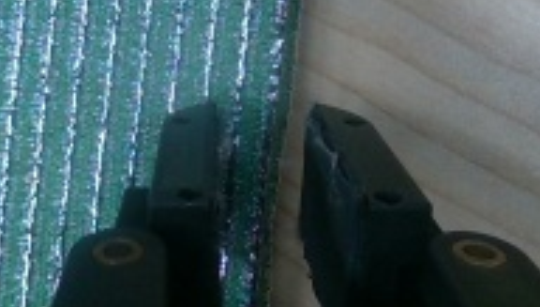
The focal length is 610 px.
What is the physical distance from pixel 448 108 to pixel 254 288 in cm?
5.3

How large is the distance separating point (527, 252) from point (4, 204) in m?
0.101

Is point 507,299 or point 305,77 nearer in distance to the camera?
point 507,299

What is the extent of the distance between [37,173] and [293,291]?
0.170 ft

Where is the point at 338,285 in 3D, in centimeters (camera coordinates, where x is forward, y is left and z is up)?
(8.1, -0.9, -1.7)

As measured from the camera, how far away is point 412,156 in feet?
0.413

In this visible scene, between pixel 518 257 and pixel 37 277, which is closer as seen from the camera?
pixel 518 257

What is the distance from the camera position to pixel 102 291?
2.55 inches

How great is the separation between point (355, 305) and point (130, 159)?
0.167 ft

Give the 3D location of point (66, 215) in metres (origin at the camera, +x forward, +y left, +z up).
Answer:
(0.110, 0.038, -0.011)

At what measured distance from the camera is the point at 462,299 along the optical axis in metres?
0.067

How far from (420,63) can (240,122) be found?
0.137 ft

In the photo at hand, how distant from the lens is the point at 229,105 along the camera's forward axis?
0.351ft

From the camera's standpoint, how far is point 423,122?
0.126 meters

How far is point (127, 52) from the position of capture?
0.109 metres

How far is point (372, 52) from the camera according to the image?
12.6 cm

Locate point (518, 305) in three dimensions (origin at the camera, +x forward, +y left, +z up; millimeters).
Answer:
(66, -25, -15)

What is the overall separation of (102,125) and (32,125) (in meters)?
0.013

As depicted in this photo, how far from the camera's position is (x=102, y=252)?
0.072 meters

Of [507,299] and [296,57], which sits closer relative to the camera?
[507,299]

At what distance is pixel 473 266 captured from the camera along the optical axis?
0.072 meters
